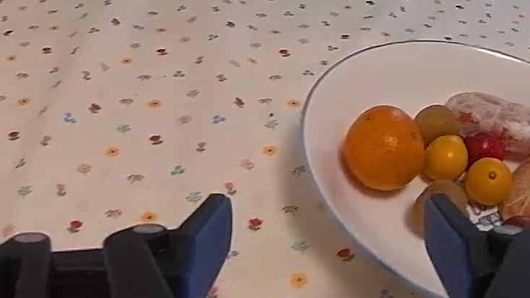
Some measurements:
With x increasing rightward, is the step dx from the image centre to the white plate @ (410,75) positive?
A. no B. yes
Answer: B. yes
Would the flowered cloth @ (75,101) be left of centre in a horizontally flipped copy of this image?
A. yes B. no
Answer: B. no
